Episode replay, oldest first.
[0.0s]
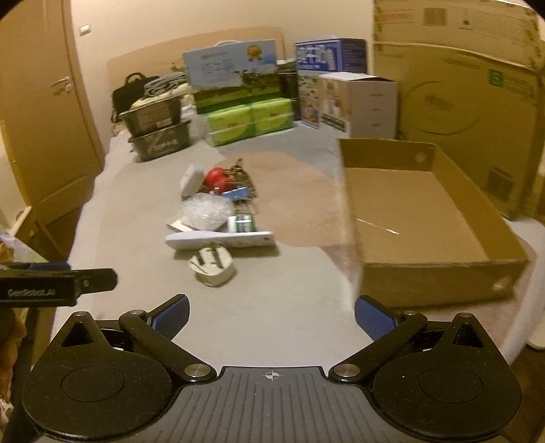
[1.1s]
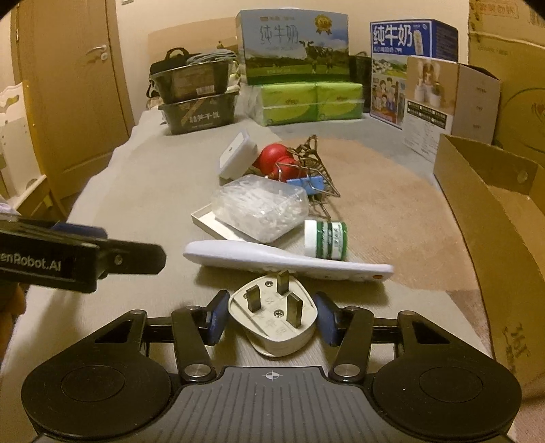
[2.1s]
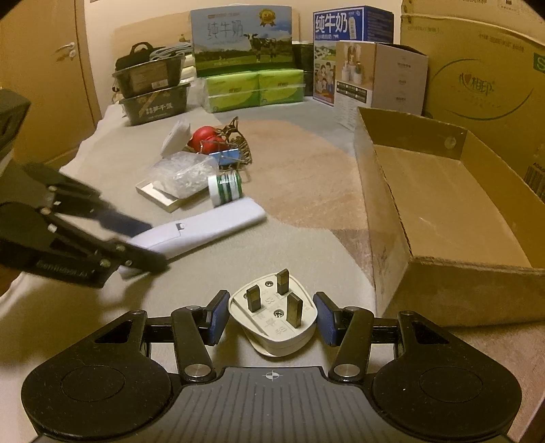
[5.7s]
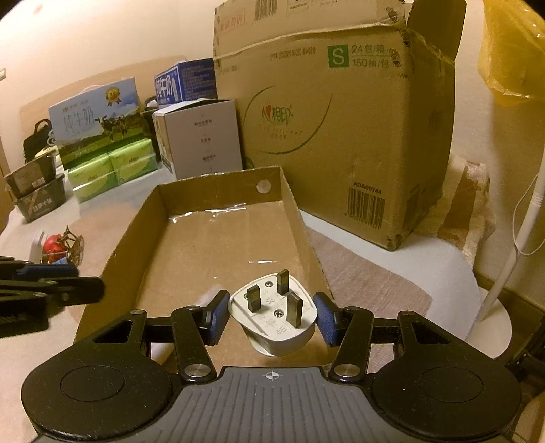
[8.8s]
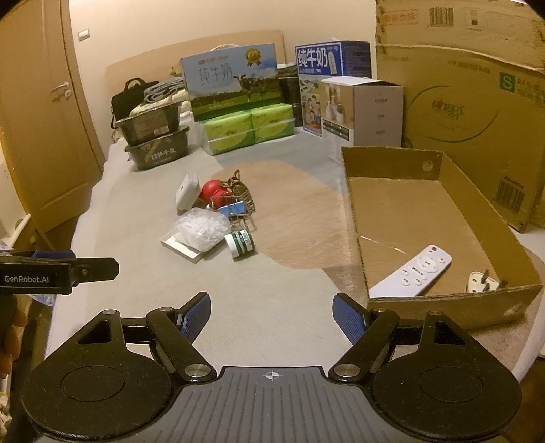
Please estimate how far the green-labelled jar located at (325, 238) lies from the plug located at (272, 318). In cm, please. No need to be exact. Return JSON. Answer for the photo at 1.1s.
{"result_cm": 8}

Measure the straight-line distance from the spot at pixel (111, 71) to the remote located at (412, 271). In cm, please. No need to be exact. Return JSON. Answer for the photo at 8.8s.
{"result_cm": 189}

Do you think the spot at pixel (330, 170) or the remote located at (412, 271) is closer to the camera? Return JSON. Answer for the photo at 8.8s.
{"result": "remote located at (412, 271)"}

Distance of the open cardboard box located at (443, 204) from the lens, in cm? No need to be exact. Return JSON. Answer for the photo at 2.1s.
{"result_cm": 25}

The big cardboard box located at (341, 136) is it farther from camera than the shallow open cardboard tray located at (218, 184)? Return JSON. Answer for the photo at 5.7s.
{"result": false}

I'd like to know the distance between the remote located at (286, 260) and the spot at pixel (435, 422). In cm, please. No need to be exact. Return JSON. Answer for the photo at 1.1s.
{"result_cm": 12}

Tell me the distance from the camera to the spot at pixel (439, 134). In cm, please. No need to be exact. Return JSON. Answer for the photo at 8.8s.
{"result_cm": 38}

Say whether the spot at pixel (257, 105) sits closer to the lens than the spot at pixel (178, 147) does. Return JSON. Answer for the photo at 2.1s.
{"result": false}

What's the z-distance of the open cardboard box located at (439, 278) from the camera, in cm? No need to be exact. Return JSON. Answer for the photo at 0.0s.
{"result_cm": 20}

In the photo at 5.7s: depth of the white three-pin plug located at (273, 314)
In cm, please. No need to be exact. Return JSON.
{"result_cm": 12}

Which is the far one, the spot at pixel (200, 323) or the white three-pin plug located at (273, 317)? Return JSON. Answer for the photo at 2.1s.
{"result": "white three-pin plug located at (273, 317)"}

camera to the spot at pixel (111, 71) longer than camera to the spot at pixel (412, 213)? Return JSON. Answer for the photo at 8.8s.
{"result": true}

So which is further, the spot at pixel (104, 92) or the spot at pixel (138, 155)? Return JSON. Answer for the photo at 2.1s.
{"result": "spot at pixel (104, 92)"}

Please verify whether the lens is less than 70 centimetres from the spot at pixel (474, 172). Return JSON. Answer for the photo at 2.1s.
{"result": true}

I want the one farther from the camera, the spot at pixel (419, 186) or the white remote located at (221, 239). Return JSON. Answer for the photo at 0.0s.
{"result": "spot at pixel (419, 186)"}

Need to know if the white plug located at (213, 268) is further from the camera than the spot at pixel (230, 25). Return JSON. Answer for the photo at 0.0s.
{"result": false}

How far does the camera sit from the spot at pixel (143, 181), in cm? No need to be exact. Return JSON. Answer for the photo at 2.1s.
{"result_cm": 31}

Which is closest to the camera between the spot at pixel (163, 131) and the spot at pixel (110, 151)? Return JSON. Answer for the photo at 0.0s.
{"result": "spot at pixel (163, 131)"}

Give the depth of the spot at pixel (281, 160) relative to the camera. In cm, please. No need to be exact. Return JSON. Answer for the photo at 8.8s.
{"result_cm": 57}

